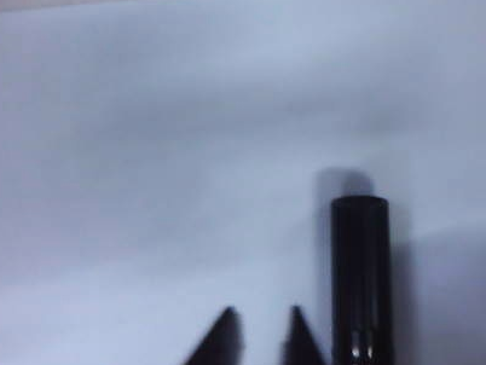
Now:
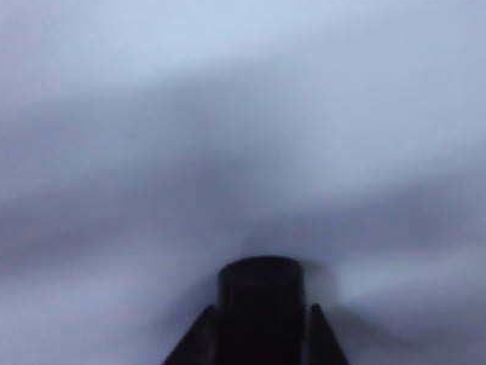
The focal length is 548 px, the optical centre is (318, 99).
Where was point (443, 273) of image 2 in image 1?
out of view
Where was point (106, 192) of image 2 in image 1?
[278, 143]
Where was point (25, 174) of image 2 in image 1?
[228, 128]
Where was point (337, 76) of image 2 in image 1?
[435, 70]
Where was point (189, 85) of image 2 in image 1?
[335, 73]
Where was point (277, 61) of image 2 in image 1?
[394, 58]
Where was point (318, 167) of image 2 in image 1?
[419, 132]
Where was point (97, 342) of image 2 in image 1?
[267, 246]
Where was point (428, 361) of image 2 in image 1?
out of view
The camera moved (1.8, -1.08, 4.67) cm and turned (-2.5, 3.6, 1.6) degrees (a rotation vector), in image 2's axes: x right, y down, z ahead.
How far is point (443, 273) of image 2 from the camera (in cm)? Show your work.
Same point in image 1: out of view, so can't triangulate
Estimated depth ≈ 10.7 cm
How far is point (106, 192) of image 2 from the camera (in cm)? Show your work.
Same point in image 1: (278, 143)
Lens distortion: small
With the camera's turn undone = (278, 143) rotated by (2.5, -3.6, -1.6) degrees = (244, 121)
Shift in x = 244 - 106 = 138 px
Pixels from centre = 244 - 318 = -74 px
Depth = (focal length * move right - pixels from centre * move ahead) / shift = (548 * 1.8 - (-74) * 4.67) / 138 = (986.4 - (-345.58)) / 138 = 1331.98 / 138 = 9.7 cm
